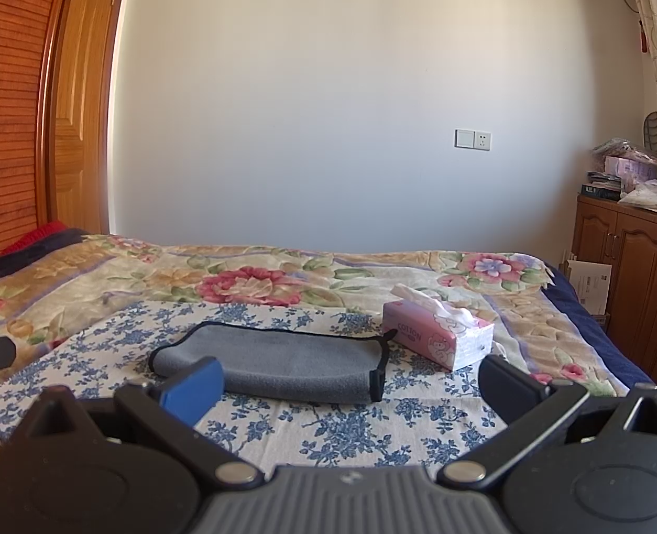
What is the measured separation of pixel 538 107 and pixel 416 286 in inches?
49.89

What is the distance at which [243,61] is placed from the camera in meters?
1.63

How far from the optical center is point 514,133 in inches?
60.97

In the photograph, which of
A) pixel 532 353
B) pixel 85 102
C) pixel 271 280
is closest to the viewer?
pixel 532 353

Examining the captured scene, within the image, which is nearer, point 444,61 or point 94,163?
point 444,61

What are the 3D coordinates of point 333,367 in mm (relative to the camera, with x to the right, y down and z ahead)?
(5, 126, 476)

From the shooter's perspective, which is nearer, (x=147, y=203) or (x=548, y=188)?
(x=548, y=188)

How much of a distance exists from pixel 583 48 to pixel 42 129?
2229mm

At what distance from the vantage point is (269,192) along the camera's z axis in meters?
1.78

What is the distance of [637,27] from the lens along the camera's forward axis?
1.24 m

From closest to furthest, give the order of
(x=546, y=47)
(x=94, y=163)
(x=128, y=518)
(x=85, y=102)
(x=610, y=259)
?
1. (x=128, y=518)
2. (x=610, y=259)
3. (x=546, y=47)
4. (x=85, y=102)
5. (x=94, y=163)

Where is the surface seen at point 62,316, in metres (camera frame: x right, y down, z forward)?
(-0.520, 0.094, 0.620)

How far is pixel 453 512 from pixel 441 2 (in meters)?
1.93

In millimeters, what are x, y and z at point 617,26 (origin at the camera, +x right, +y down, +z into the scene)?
(1452, -1242, 1271)

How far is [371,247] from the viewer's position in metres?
1.78

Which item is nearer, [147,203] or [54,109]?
[54,109]

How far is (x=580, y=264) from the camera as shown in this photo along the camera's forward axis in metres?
1.38

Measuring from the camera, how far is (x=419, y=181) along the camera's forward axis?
65.89 inches

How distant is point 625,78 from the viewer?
1.35 m

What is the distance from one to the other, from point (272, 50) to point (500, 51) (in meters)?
1.06

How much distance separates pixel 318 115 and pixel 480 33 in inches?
33.66

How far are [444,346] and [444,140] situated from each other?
4.461 ft

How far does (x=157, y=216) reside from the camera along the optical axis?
1896 mm
